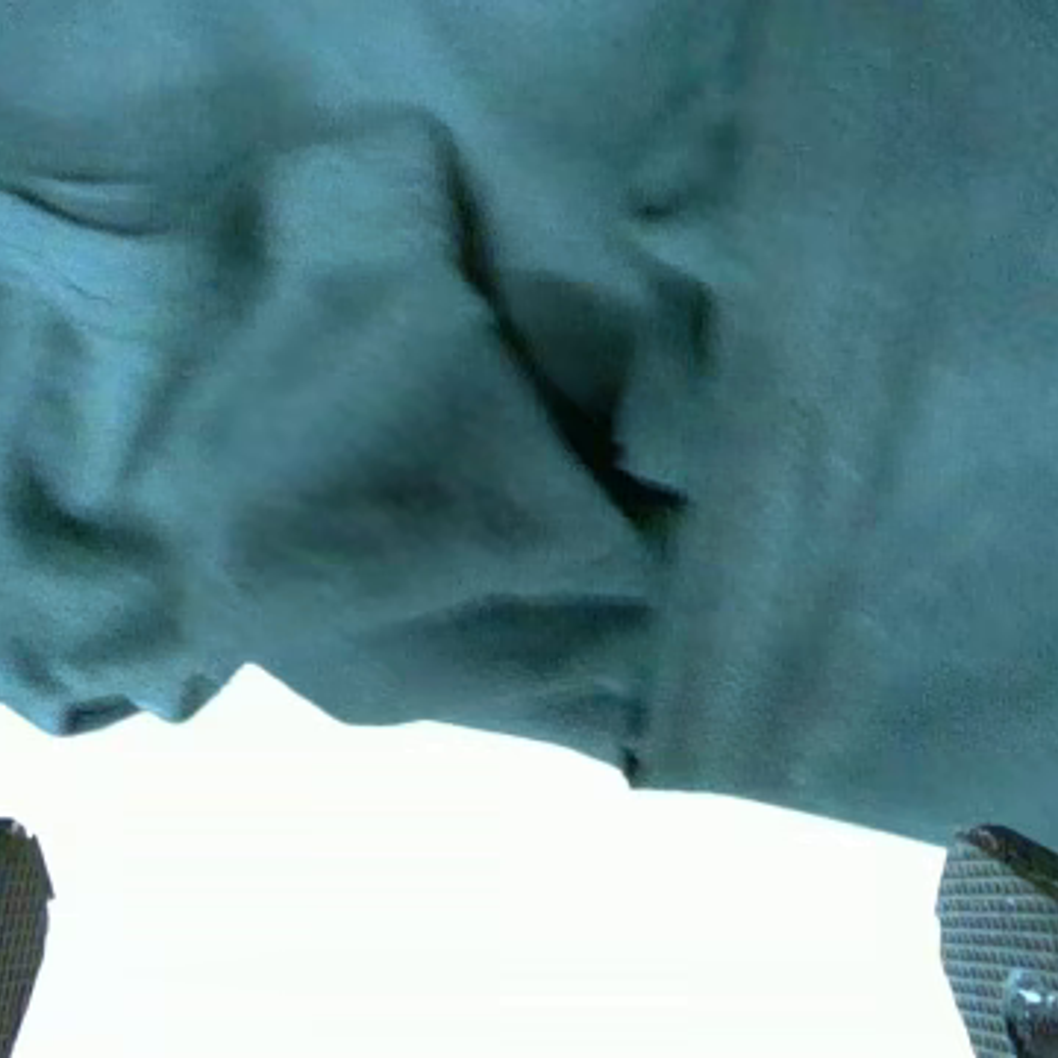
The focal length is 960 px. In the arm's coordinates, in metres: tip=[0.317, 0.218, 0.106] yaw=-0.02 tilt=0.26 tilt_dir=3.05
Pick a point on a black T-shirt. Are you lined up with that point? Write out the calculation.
Black T-shirt: at (745, 395)
Where the gripper would land: (637, 484)
Error right in the picture ≈ 0.019 m
Error up in the picture ≈ 0.020 m
Picture right, in the arm's axes = (cos(yaw), sin(yaw)) = (cos(-0.02), sin(-0.02)) = (1.000, -0.020)
Picture up, in the arm's axes = (-sin(yaw), cos(yaw)) = (0.020, 1.000)
Move = error right × picture right + error up × picture up = 0.019 × (1.000, -0.020) + 0.020 × (0.020, 1.000) = (0.019, 0.020) m
Target = tip + move = (0.317, 0.218) + (0.019, 0.020) = (0.336, 0.238) m
Distance to move = √(0.019² + 0.020²) = 0.028 m
Lined up (within 0.02 m)? 0.028 ≥ 0.02, so no
